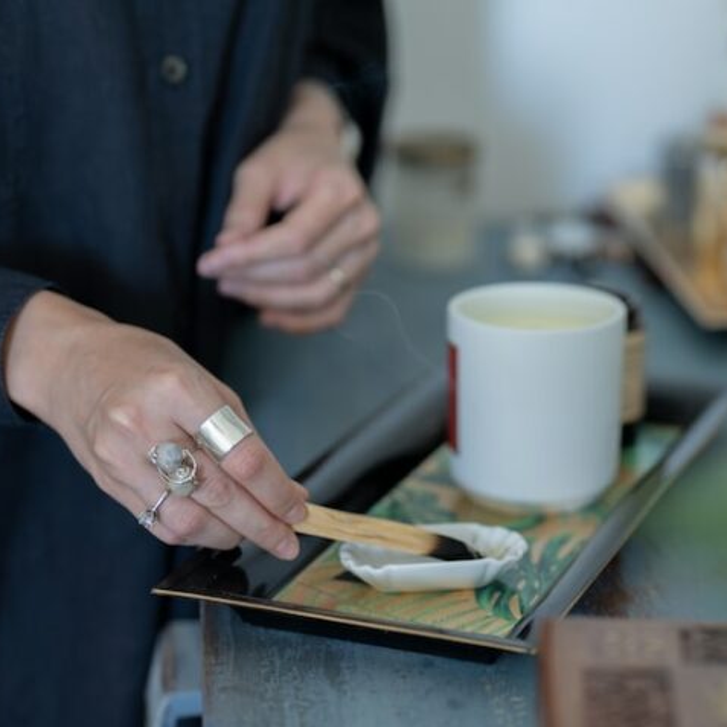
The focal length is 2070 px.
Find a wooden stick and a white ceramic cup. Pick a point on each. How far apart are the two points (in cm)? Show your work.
Wooden stick: at (381, 534), depth ~ 88.2 cm
White ceramic cup: at (534, 393), depth ~ 92.2 cm
Gap across the image ~ 9.0 cm
Depth gap = 92.2 - 88.2 = 4.0 cm
Distance = sqrt(gap across the image**2 + depth gap**2) = sqrt(9.0**2 + 4.0**2) = 9.8 cm
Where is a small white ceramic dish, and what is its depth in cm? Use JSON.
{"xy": [436, 570], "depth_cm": 85.9}
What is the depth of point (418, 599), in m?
0.862
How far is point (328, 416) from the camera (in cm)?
109.7
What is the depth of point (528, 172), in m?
1.564
